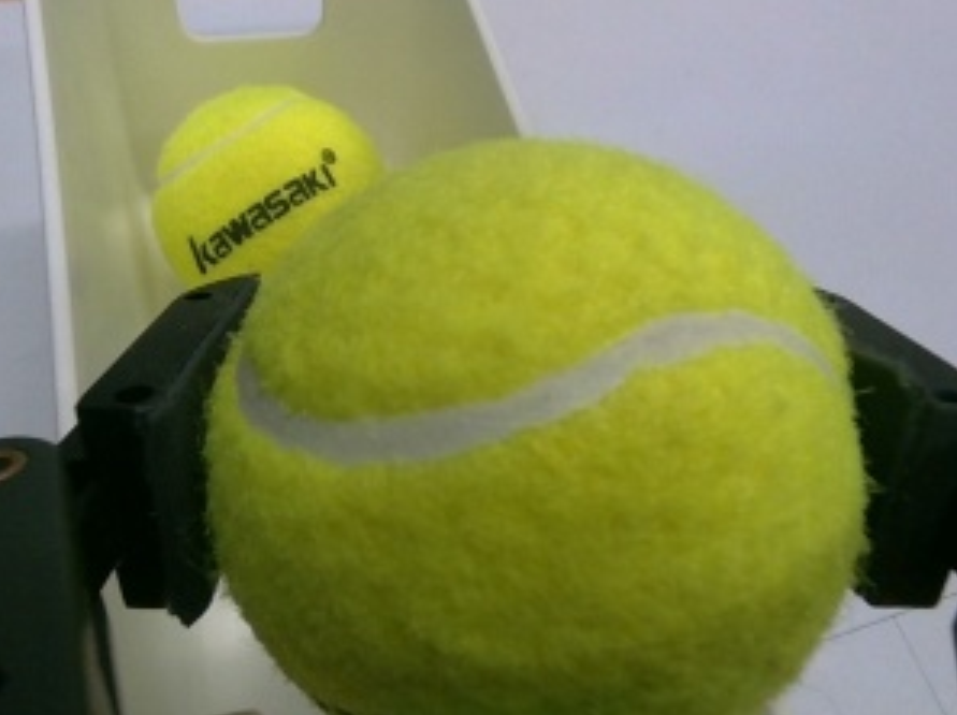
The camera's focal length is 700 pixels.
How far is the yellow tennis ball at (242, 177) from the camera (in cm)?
18.9
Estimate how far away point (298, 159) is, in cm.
17.6
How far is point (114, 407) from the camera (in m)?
0.074
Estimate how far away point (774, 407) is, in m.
0.059
